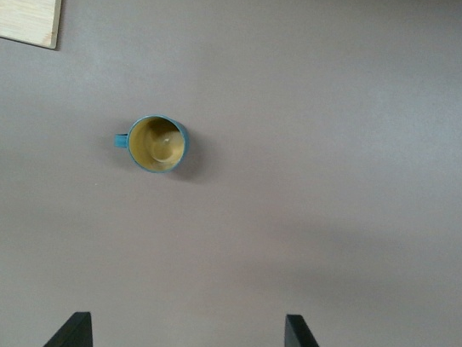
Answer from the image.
Which direction and how far sideways to align the fingertips with the cup? Tell me briefly. Answer: Probably 8.2 cm to the left.
How much does the wrist need to advance for the fingertips to be even with the cup? Tell me briefly. Answer: The cup is 40.3 cm ahead.
Which way, up or down in the wrist camera picture, should the jaws move so they point straight at the cup? Tell me briefly. Answer: It has to go up to point at the cup.
